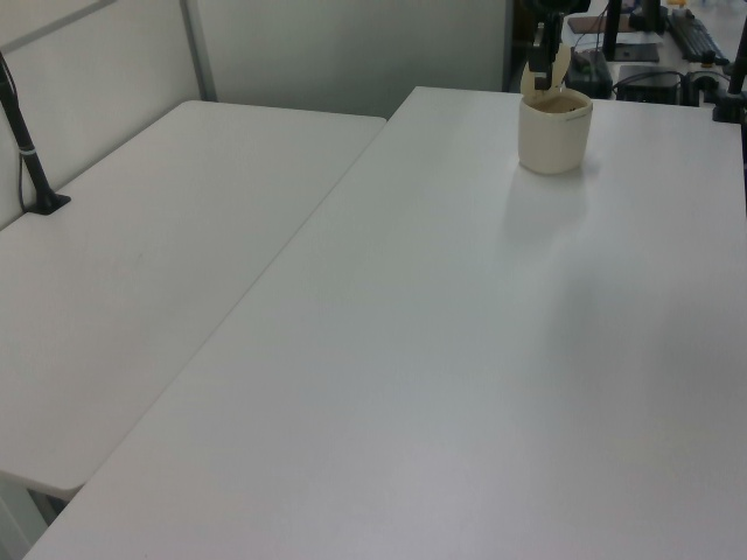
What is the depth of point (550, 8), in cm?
96.9
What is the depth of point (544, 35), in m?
1.002
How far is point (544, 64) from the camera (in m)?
1.015
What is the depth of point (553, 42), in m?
1.014
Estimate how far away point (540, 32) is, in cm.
98.8
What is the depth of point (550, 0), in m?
0.962
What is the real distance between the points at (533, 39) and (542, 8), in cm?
5.6
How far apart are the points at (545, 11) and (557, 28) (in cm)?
3.8
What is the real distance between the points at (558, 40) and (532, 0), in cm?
8.7
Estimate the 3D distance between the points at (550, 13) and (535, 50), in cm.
5.2
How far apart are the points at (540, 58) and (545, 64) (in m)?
0.015
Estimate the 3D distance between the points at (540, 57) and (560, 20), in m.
0.069
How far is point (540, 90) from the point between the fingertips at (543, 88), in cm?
1.1
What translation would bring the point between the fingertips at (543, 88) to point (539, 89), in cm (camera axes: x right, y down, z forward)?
-0.9, 0.5, -1.4
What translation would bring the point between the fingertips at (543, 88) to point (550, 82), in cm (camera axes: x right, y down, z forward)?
0.7, -0.5, -1.5
